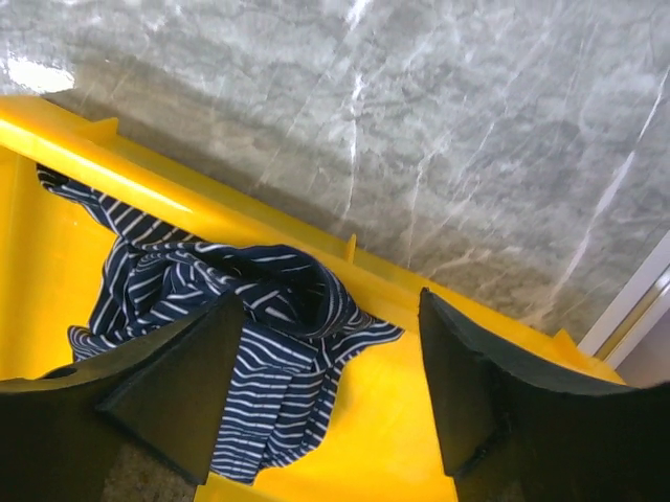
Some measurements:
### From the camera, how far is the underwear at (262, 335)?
Depth: 0.194 m.

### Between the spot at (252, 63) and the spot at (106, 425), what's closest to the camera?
The spot at (106, 425) is closer.

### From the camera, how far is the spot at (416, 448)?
About 0.281 m from the camera.

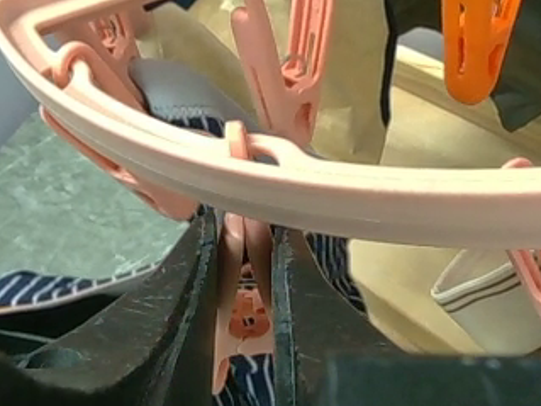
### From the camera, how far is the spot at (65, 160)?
Depth: 0.770 m.

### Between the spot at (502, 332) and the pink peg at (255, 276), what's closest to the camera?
The pink peg at (255, 276) is closer.

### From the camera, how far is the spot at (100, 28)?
About 0.181 m from the camera.

